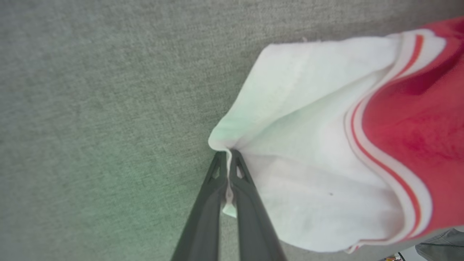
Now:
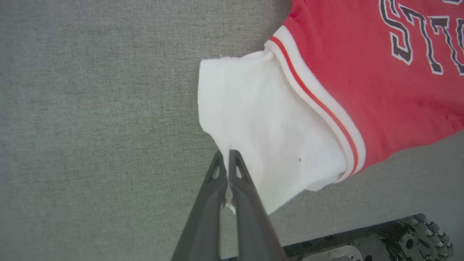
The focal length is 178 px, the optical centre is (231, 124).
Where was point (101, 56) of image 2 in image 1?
[98, 237]
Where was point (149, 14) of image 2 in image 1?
[139, 186]
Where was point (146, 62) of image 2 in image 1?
[152, 233]
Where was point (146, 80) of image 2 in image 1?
[157, 247]
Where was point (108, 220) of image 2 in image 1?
out of view
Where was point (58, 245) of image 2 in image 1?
out of view
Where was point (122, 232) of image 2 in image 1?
out of view
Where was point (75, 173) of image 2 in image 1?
out of view
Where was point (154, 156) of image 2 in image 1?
out of view
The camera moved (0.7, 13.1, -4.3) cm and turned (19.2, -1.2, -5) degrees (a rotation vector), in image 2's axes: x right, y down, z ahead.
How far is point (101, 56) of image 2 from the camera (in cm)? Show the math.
In image 1: (98, 237)
Lens distortion: too large to triangulate
Estimated depth ≈ 11.6 cm
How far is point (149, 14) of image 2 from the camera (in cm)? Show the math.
In image 1: (139, 186)
Lens distortion: small
Corrected for the turn = (139, 186) rotated by (-19.2, 1.2, 5) degrees = (118, 253)
Disparity in y = 253 − 14 = 239 px
Pixels from centre = 253 − 124 = 129 px
Depth = (focal length × move down − pixels from centre × move ahead) ÷ disparity = (178 × 13.1 − 129 × (-4.3)) ÷ 239 = (2331.8 − (-554.7)) ÷ 239 = 2886.5 ÷ 239 = 12.1 cm
